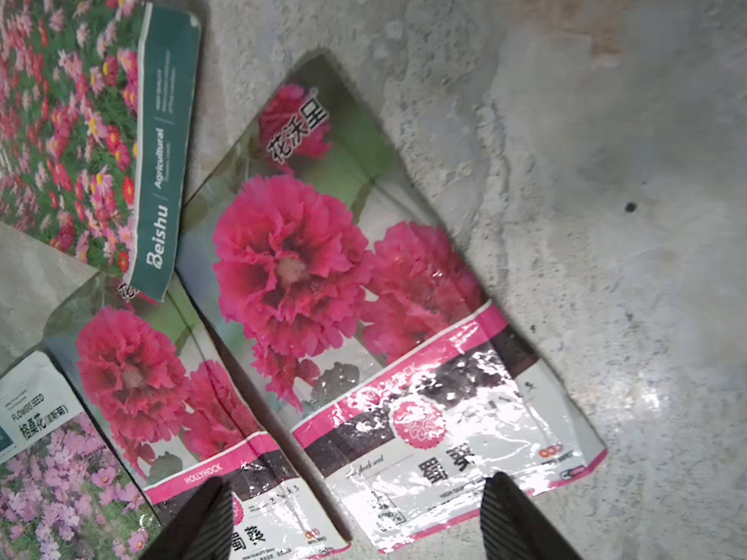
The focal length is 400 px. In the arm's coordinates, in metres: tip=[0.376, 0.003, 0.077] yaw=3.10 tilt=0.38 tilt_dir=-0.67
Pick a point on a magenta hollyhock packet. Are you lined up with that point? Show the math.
Magenta hollyhock packet: pixel (331, 283)
Where the gripper would land: (404, 360)
Gap right in the picture ≈ -0.031 m
Gap up in the picture ≈ 0.027 m
Picture right, in the arm's axes = (cos(yaw), sin(yaw)) = (cos(3.10), sin(3.10)) = (-0.999, 0.042)
Picture up, in the arm's axes = (-sin(yaw), cos(yaw)) = (-0.042, -0.999)
Move = gap right * picture right + gap up * picture up = -0.031 * (-0.999, 0.042) + 0.027 * (-0.042, -0.999) = (0.030, -0.028) m
Target = tip + move = (0.376, 0.003) + (0.030, -0.028) = (0.406, -0.025) m
Distance to move = sqrt(0.030^2 + (-0.028)^2) = 0.041 m
Lined up (within 0.02 m)? 0.041 >= 0.02, so no
